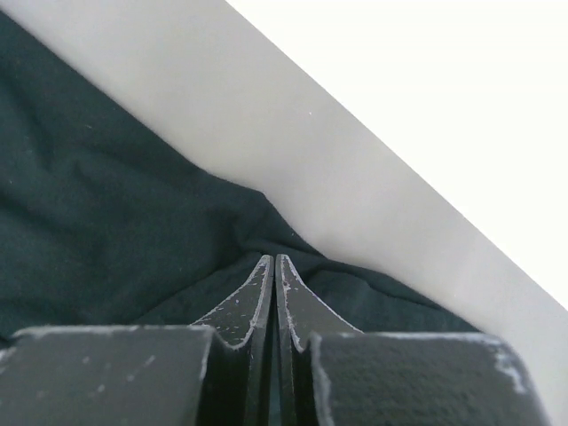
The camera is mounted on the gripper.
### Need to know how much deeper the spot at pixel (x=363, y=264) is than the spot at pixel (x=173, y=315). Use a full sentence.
The depth of the spot at pixel (x=363, y=264) minus the depth of the spot at pixel (x=173, y=315) comes out to 0.047 m.

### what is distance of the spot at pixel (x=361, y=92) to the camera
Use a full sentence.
The spot at pixel (x=361, y=92) is at a depth of 0.243 m.

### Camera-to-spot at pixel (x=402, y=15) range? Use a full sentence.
Relative to the camera, the spot at pixel (x=402, y=15) sits at a depth of 0.254 m.

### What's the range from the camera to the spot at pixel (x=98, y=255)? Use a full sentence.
The camera sees the spot at pixel (x=98, y=255) at a depth of 0.182 m.

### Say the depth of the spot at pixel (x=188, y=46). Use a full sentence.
Relative to the camera, the spot at pixel (x=188, y=46) sits at a depth of 0.205 m.

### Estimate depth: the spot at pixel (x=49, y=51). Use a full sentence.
The spot at pixel (x=49, y=51) sits 0.179 m from the camera.

